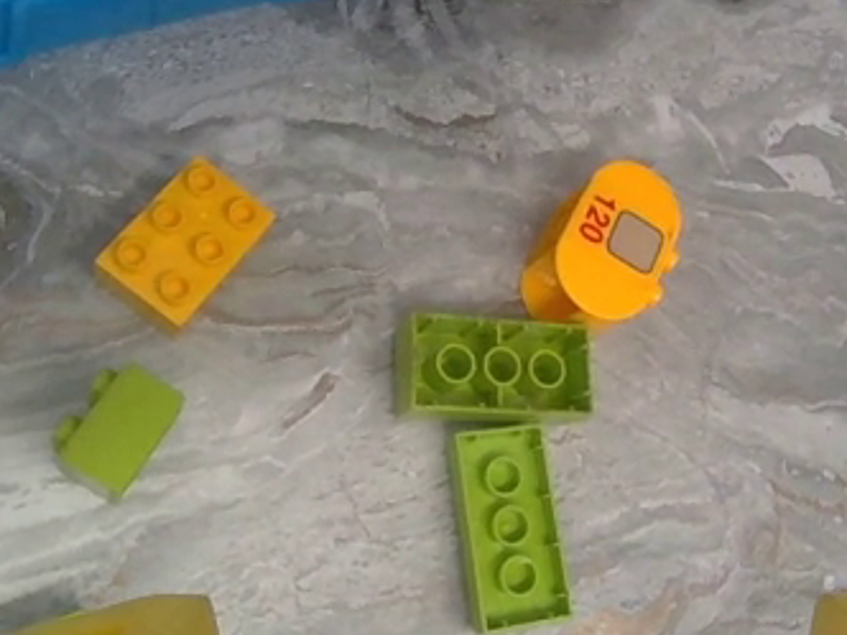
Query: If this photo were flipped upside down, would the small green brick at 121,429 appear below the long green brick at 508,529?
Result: yes
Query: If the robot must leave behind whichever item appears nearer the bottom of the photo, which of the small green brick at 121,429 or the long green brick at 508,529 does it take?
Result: the small green brick
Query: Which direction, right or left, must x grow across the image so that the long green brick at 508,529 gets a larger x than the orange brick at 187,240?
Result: right
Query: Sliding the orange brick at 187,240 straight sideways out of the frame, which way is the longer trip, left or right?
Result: right
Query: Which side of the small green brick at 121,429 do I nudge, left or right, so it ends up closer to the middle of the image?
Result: left
